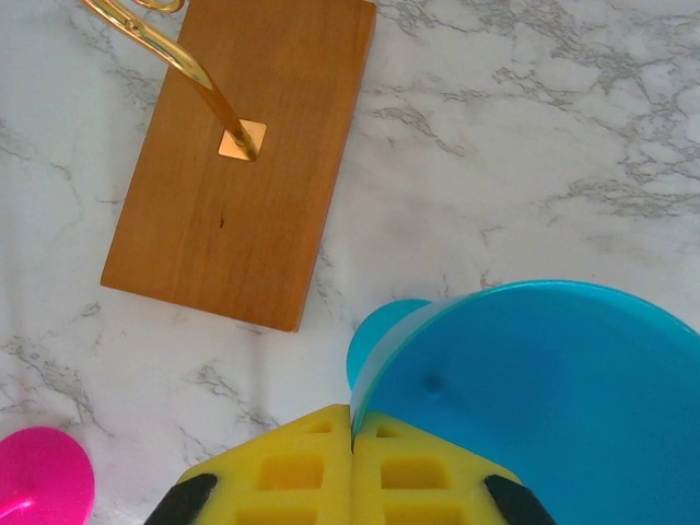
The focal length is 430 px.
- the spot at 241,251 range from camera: 250 millimetres
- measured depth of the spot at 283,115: 261 millimetres
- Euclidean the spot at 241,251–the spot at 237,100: 95 millimetres
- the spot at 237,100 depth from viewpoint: 265 millimetres
